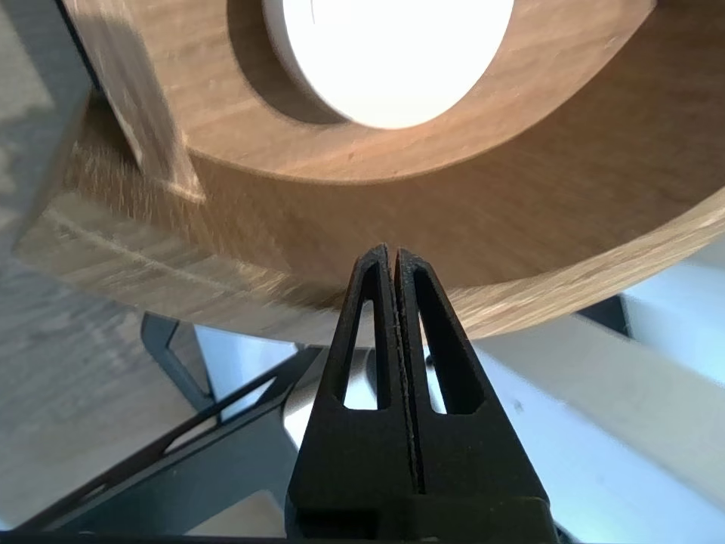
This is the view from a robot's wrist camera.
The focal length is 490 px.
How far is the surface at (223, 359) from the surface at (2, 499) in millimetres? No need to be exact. 547
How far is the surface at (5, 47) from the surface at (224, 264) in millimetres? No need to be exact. 590
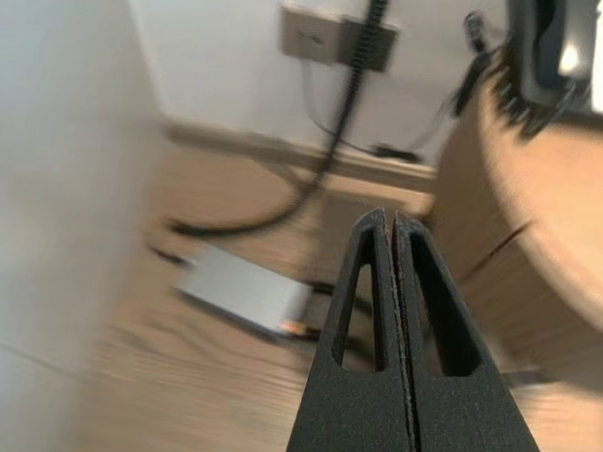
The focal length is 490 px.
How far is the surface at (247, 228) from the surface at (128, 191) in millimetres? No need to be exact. 220
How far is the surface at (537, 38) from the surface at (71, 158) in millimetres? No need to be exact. 556
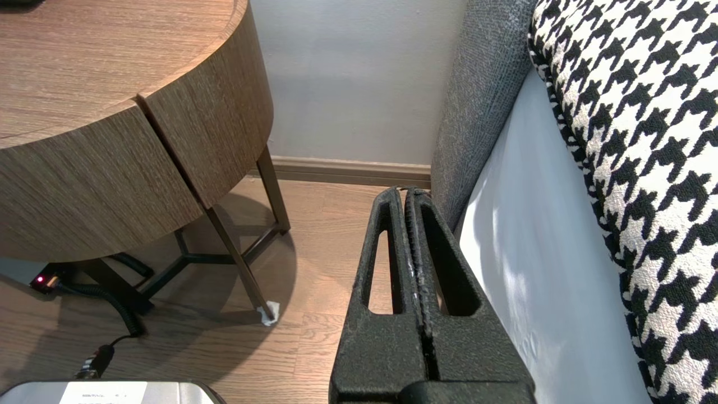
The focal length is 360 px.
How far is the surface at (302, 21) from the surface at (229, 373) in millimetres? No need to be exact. 730
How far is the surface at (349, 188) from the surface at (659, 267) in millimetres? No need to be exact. 976
